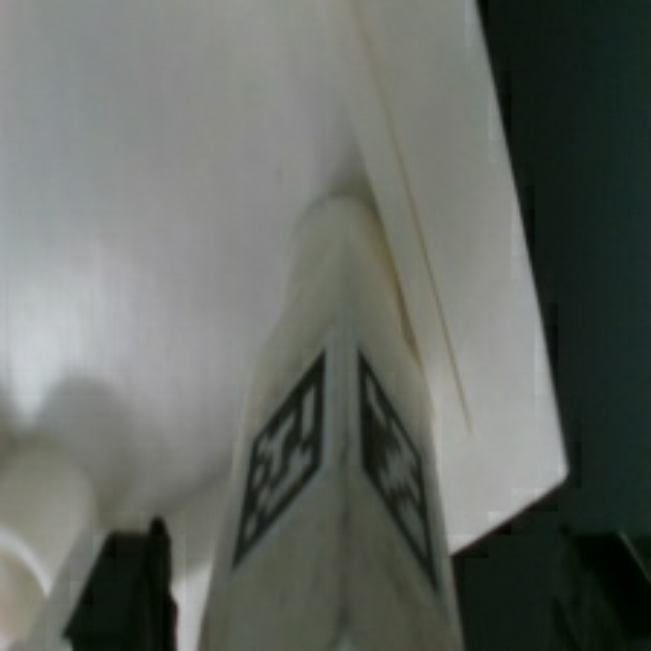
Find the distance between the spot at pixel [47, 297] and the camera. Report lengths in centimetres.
14.0 centimetres
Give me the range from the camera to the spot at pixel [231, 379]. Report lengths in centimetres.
14.6 centimetres
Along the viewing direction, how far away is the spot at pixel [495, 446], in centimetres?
12.0 centimetres
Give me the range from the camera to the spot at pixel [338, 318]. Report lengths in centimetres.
9.0 centimetres
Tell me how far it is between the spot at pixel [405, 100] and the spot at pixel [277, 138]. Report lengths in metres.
0.041 metres
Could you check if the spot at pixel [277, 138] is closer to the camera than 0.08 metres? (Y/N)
N
